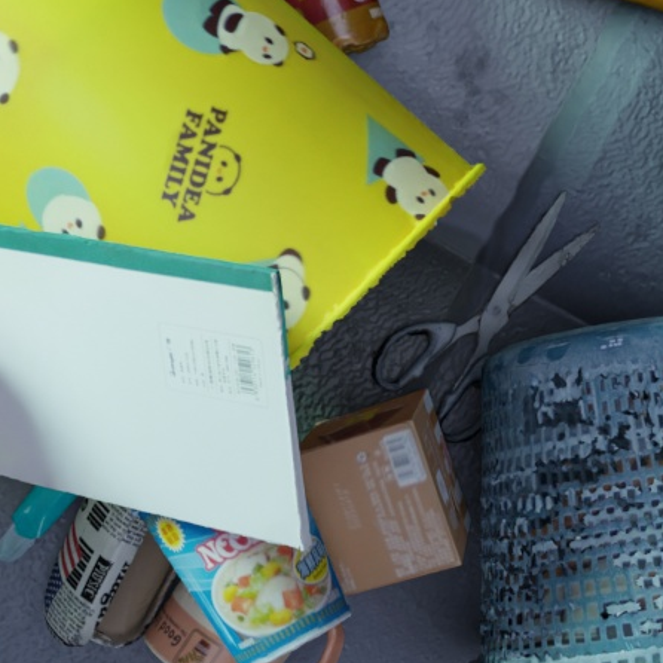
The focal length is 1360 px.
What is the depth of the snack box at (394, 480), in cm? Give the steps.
Endpoints: (355, 412), (411, 580)
Actual size ≈ 10.8 cm
Size in pixels = sqrt((411 - 355)^2 + (580 - 412)^2) = 177 px
Depth = focal length * actual size / size in pixels = 1360 * 10.8 / 177 = 83.0 cm
